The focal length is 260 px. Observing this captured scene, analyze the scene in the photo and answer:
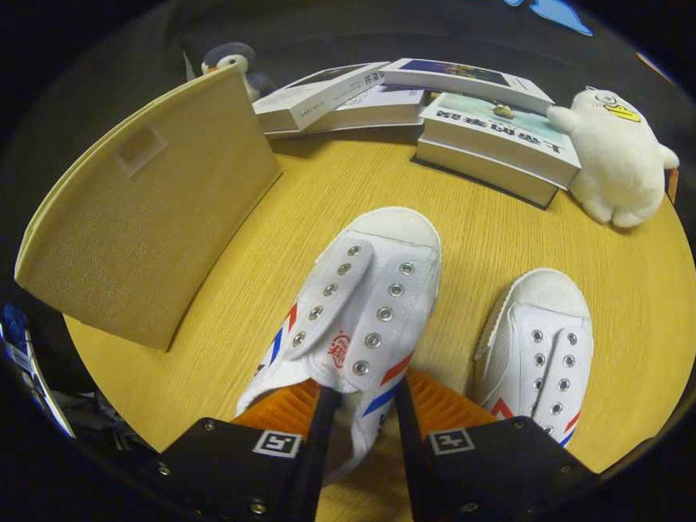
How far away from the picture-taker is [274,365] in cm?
12.0

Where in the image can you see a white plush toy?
(614, 160)

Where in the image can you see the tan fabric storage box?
(143, 207)

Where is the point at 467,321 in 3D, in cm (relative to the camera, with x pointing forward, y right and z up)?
(17.2, 8.8, -5.1)

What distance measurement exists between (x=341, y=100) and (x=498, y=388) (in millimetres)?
380

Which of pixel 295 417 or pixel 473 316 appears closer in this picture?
pixel 295 417

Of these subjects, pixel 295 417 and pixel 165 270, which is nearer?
pixel 295 417

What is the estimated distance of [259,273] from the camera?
0.222 meters

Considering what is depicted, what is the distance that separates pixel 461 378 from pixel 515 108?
1.144ft

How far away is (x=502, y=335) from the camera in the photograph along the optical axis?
12.5cm

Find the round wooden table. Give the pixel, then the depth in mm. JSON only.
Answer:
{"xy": [326, 184], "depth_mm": 276}

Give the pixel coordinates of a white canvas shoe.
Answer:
[365,287]

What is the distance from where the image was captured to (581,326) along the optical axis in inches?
4.28

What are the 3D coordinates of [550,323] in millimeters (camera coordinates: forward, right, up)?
(116, 119, -42)

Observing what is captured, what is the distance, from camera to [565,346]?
0.103m

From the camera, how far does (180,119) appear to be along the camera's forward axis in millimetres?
137

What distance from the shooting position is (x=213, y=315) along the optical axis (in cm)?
20.4

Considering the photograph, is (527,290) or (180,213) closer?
(527,290)

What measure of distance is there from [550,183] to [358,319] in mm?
234

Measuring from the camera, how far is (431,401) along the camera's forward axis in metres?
0.095

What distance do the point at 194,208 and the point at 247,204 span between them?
0.233ft

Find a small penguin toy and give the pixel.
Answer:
[230,58]
